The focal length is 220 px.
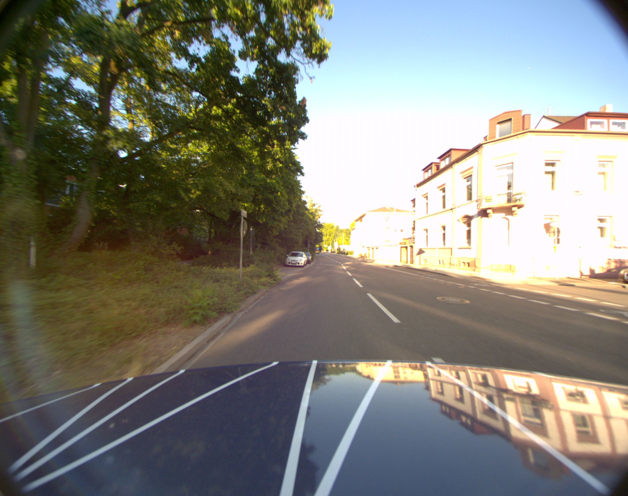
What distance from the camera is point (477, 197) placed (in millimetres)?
16728

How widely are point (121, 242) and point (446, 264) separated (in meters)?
30.1

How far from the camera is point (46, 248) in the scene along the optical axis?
5.68 m

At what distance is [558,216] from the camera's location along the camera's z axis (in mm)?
14419

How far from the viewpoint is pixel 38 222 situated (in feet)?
18.5

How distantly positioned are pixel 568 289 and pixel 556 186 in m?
7.94

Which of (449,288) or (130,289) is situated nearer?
(130,289)

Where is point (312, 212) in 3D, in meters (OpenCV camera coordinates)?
(-0.62, -8.97, 51.46)

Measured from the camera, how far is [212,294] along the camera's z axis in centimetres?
582

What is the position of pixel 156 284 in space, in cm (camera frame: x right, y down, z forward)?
(-466, 100, 646)

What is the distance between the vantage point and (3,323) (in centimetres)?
281

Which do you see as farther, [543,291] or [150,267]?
[543,291]

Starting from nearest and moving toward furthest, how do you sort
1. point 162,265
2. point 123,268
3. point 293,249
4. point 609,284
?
point 123,268
point 162,265
point 609,284
point 293,249

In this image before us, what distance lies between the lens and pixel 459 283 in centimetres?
1159

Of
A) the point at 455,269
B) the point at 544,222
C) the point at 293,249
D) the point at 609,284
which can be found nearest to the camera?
the point at 609,284

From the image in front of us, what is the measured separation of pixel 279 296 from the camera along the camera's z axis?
26.6ft

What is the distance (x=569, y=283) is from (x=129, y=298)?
20.2 meters

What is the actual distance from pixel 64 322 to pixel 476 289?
1291 centimetres

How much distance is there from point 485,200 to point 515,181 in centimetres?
189

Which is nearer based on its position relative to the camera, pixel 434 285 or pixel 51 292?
pixel 51 292

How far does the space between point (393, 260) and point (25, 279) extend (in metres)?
34.1

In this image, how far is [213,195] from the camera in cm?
754

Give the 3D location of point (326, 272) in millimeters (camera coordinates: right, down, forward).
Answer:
(917, 1709, 17134)
